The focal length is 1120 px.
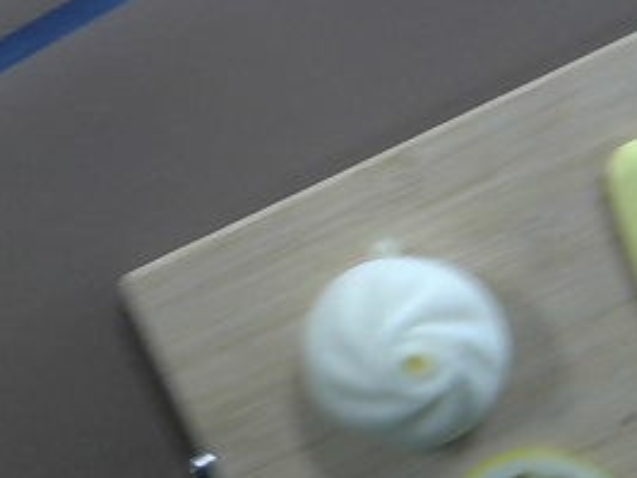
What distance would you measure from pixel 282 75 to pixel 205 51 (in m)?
0.027

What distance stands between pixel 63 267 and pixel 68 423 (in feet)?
0.174

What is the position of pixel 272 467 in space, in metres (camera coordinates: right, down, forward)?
(-0.015, 0.073, 0.359)

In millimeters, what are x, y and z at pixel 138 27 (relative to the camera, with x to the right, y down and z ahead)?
(-60, -71, 368)

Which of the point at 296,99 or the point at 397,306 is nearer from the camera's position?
the point at 397,306

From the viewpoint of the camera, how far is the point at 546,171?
0.365m

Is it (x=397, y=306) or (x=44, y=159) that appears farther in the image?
(x=44, y=159)

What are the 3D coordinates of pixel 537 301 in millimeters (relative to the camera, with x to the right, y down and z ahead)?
(68, 20, 365)

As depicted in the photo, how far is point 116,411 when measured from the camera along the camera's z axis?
37.1 centimetres

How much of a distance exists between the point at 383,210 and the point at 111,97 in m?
0.097

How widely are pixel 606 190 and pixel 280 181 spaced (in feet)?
0.334

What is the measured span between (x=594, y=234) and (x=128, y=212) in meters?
0.149

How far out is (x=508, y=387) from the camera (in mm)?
364

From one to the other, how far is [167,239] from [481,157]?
0.342 feet

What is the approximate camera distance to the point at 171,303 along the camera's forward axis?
1.171 feet

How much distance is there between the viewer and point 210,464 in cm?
36.0

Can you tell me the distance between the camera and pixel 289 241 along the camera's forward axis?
35.8 centimetres

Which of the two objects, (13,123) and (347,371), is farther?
(13,123)

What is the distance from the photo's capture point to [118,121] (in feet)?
1.210

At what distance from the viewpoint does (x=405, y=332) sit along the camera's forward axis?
12.84 inches

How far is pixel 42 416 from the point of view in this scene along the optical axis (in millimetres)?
370
